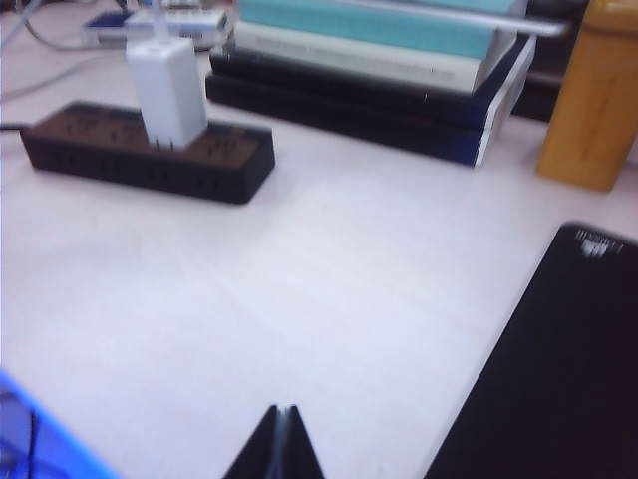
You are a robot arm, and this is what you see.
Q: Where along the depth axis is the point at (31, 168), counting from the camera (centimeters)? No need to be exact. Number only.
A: 40
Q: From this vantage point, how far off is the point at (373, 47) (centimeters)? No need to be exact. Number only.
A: 43
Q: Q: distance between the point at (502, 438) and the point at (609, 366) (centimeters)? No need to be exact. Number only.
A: 8
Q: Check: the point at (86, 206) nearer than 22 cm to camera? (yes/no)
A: No.
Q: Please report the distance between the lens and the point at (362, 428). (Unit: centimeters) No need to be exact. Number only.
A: 21
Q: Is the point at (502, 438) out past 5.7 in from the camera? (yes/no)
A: Yes.
